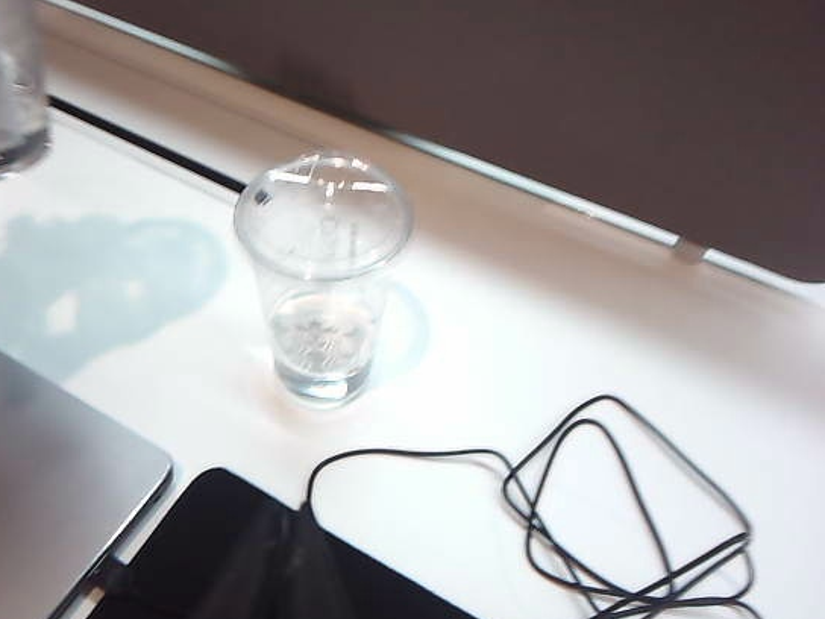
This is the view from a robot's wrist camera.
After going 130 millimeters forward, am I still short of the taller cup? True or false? true
